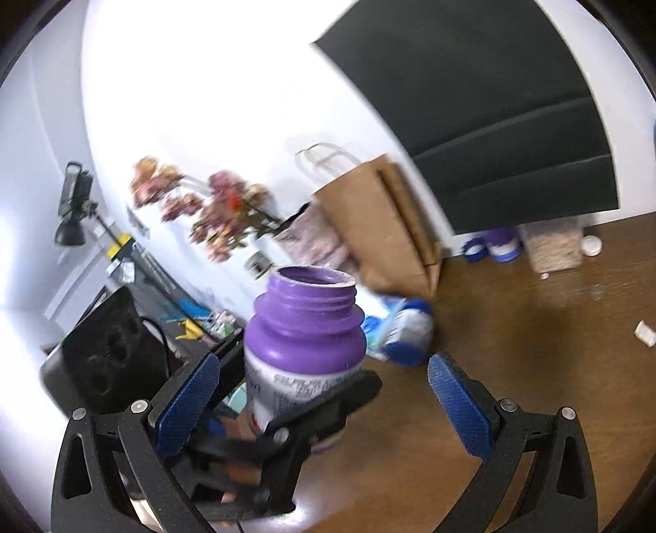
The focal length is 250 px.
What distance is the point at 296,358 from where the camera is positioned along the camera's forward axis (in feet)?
0.328

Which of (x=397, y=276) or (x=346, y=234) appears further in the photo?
(x=346, y=234)

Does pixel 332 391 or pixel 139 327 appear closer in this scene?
pixel 332 391

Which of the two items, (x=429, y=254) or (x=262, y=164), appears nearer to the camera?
(x=429, y=254)

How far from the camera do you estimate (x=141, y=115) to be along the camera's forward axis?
0.601 meters

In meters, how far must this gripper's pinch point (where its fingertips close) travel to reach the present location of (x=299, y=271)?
0.042

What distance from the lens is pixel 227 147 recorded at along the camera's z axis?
0.565 metres

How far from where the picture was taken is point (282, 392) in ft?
0.342

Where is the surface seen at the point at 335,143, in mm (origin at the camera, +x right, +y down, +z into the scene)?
(21, -256, 428)

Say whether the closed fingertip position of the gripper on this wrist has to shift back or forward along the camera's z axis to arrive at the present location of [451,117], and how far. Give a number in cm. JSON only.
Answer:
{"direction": "forward", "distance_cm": 7.1}

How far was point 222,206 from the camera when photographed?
0.448 meters

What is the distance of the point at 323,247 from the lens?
552 mm

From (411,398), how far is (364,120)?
447 mm

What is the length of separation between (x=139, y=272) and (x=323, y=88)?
2723mm

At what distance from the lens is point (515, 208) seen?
0.226m

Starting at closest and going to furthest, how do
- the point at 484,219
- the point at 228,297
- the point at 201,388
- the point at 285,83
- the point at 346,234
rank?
the point at 201,388 < the point at 484,219 < the point at 285,83 < the point at 346,234 < the point at 228,297

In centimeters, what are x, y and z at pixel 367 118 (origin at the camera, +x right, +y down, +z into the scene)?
(7.3, -26.9, 35.8)

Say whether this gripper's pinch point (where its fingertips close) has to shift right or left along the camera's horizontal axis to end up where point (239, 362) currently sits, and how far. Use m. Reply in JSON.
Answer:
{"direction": "left", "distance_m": 0.058}

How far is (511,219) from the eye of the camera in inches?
9.43

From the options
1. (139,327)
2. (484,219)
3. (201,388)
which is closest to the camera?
(201,388)

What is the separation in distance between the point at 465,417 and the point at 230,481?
10.1cm

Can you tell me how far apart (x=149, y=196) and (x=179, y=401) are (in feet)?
1.269

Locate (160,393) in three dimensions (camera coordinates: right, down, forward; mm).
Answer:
(-59, 42, 70)

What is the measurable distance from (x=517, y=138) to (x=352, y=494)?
18.33 inches

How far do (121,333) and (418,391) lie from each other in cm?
35.3

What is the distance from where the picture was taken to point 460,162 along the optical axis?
235mm

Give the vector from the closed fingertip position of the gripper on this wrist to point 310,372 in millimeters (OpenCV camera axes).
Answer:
(-7, 3, -29)
